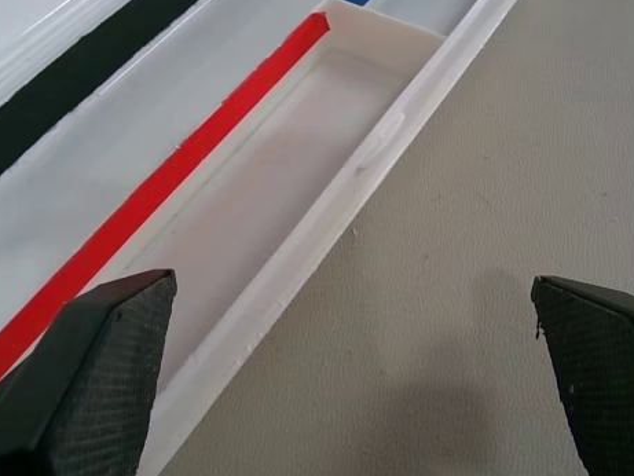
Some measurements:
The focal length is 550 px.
Distance to pixel (189, 40) exceeds distance to pixel (18, 329) by how much? Round it. Reply in plain English.
The additional distance from the camera to pixel (189, 40), beyond pixel (18, 329), is 5 centimetres.
Check whether pixel (129, 81) lies at a greater depth than pixel (366, 401). Reply YES or NO.
YES
Check which of pixel (626, 119) and pixel (153, 311) is farther from the camera. Reply in plain English.
Measured from the camera, the farther of pixel (626, 119) and pixel (153, 311) is pixel (626, 119).
Need depth of pixel (285, 469) from the camera. Round it. Reply in plain English.
Pixel (285, 469) appears at a camera distance of 10 centimetres.
What distance is there between pixel (189, 40) and pixel (18, 329)? Round it. Reply in plain English.
Pixel (189, 40) and pixel (18, 329) are 9 centimetres apart.
